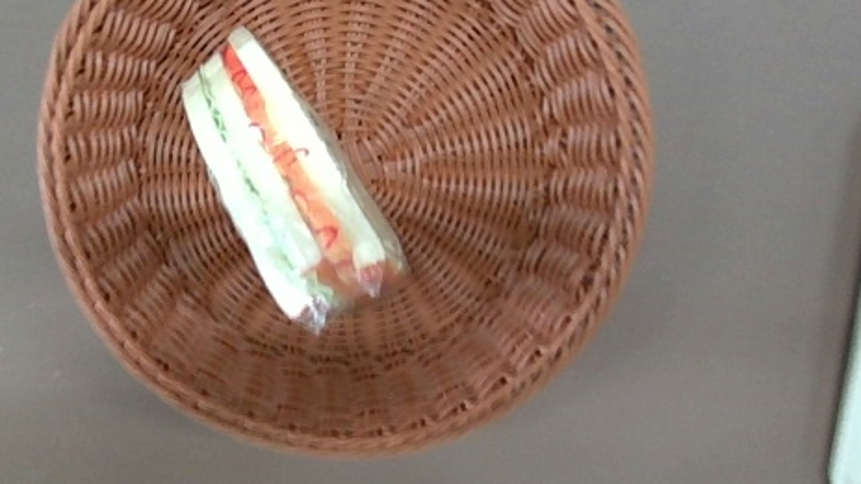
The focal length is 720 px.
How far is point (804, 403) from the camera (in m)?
0.43
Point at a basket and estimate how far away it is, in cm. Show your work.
Pixel: (526, 39)
Opposite edges: (38, 148), (650, 148)
Span in the image = 650 - 38 = 612 px
True span ≈ 28.9 cm
Depth = focal length · true span / span in the image = 720 · 28.9 / 612 = 34.0 cm
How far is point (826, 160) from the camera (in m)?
0.39
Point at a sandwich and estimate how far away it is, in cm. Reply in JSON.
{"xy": [286, 203], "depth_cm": 30.4}
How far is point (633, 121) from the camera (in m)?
0.34
